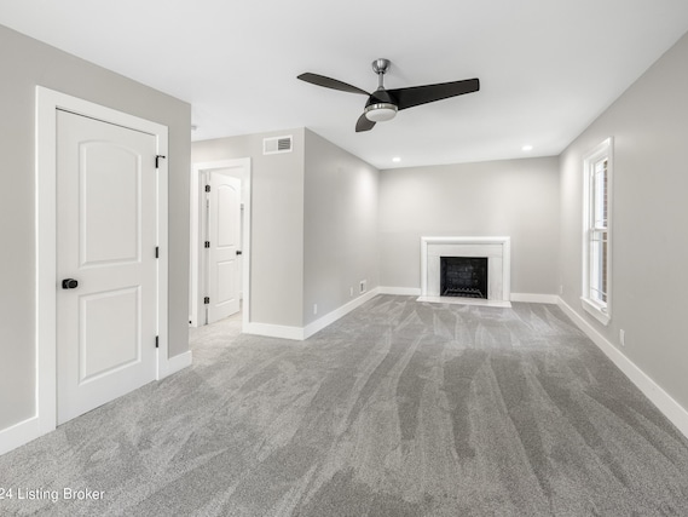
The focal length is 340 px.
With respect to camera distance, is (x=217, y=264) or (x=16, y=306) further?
(x=217, y=264)

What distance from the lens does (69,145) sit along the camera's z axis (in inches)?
95.5

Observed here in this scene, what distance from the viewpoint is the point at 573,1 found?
1865mm

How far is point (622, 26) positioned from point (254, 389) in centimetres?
363

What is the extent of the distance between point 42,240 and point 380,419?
8.24 ft

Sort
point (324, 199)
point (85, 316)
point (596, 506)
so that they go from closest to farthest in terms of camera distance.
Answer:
point (596, 506), point (85, 316), point (324, 199)

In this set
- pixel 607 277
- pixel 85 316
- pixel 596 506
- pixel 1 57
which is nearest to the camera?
pixel 596 506

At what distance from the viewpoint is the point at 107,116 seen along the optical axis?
2.64m

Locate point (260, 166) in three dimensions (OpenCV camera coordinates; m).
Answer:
(-1.05, -1.16, 4.40)

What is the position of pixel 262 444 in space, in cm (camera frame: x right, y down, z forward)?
(-49, 113, 211)

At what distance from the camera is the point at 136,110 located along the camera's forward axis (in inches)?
113

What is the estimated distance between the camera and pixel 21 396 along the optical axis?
222 cm

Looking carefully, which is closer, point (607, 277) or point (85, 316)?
point (85, 316)

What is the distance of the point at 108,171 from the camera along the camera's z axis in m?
2.65

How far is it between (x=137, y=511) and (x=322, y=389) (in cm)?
146

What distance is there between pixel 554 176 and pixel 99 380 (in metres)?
6.77

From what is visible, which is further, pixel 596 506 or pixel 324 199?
pixel 324 199

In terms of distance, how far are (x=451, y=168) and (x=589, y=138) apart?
8.57 ft

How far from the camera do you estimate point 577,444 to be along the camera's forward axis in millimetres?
2009

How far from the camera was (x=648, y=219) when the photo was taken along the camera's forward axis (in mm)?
2611

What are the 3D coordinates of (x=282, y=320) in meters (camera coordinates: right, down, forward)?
(-0.76, 0.77, 4.31)

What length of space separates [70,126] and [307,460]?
2688 millimetres

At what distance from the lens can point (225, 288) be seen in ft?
17.4
